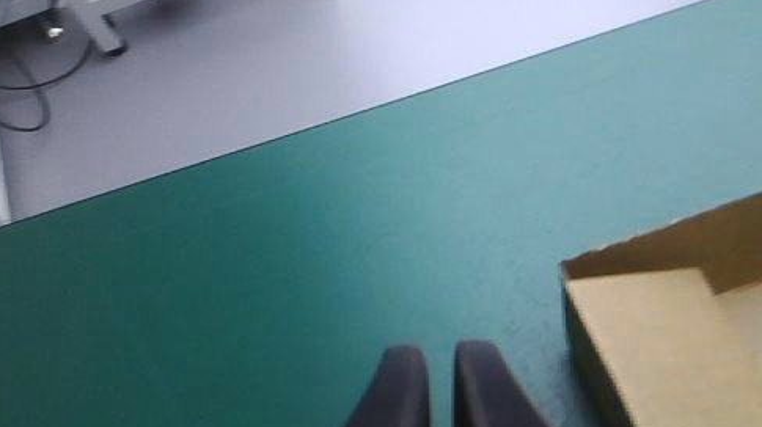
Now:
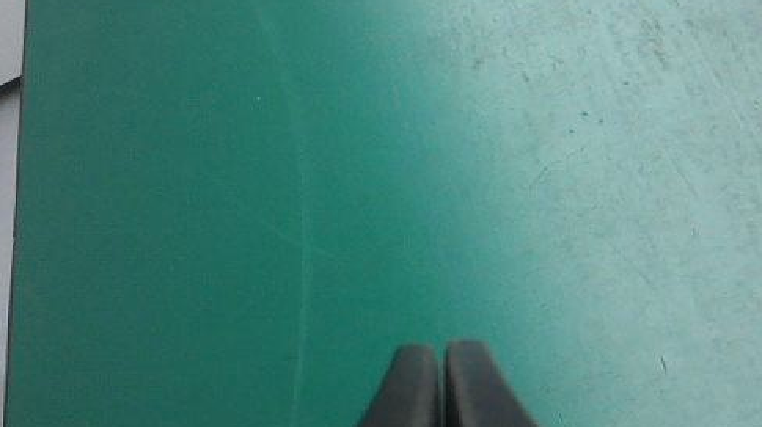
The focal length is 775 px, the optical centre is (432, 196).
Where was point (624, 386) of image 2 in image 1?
out of view
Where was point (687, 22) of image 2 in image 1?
out of view
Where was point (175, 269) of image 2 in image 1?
out of view
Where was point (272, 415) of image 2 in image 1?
out of view
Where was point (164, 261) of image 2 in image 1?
out of view
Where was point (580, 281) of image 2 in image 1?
out of view
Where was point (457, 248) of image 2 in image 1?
out of view
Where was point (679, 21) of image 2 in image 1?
out of view
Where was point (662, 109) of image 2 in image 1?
out of view
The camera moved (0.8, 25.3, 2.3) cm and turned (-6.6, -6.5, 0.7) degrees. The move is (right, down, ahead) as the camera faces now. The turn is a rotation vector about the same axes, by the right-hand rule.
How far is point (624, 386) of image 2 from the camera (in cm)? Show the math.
Match in image 1: out of view, so can't triangulate
Depth by eye ~ 37.1 cm
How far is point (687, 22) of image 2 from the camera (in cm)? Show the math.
Match in image 1: out of view, so can't triangulate
Depth by eye ~ 45.7 cm
